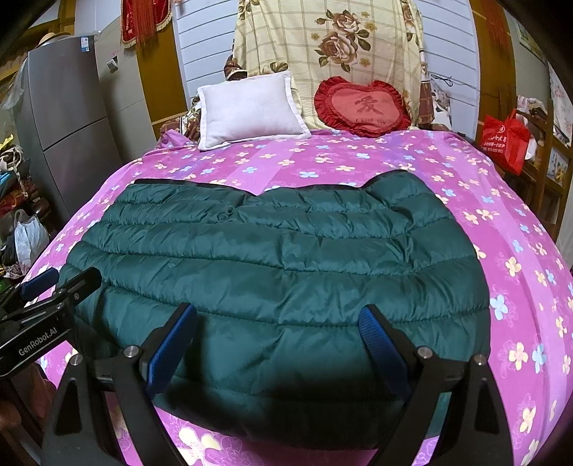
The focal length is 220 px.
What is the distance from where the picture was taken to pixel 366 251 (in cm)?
16.0

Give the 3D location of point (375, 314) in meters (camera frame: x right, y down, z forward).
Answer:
(0.049, 0.034, 0.097)

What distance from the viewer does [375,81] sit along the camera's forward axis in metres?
0.771

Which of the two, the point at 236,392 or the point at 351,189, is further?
the point at 351,189

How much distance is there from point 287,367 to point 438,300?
0.341 ft

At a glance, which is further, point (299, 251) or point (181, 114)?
point (181, 114)

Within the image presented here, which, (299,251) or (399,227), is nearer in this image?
(299,251)

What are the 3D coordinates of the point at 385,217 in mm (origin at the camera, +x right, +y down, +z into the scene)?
(106, -27, 193)

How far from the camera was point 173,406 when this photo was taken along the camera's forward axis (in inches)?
3.86

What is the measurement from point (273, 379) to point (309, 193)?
0.624 ft

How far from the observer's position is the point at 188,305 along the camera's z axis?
0.107 meters

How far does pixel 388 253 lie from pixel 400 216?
52mm

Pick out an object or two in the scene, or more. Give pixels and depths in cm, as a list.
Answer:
- red heart cushion (362, 107): 78.5 cm
- white pillow (247, 107): 72.3 cm

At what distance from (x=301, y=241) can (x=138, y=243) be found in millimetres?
155

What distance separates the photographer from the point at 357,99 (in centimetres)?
79.2

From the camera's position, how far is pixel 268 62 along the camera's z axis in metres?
0.748

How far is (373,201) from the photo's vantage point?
22.0 cm

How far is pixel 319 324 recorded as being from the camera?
11.8cm
